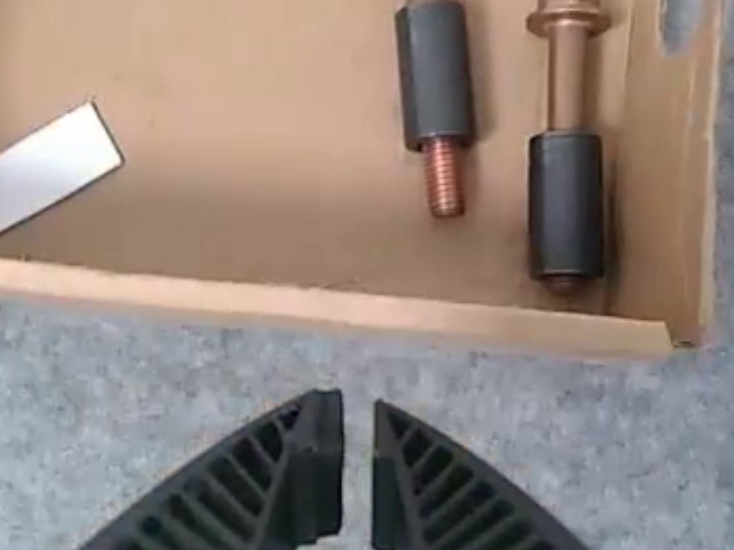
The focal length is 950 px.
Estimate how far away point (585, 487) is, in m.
0.232
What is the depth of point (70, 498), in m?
0.234
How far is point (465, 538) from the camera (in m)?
0.106
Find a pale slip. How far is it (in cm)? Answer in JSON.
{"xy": [20, 178], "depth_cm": 24.1}
